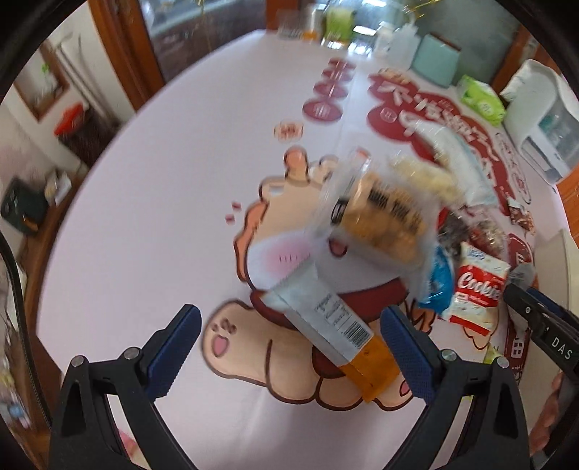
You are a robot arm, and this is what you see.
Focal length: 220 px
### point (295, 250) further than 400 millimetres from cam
No.

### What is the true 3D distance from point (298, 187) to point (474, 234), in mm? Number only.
208

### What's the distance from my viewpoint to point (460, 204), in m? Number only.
0.177

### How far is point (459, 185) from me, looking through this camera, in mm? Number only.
189

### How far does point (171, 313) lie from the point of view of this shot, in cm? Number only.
17.0

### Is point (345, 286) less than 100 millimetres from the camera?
No.

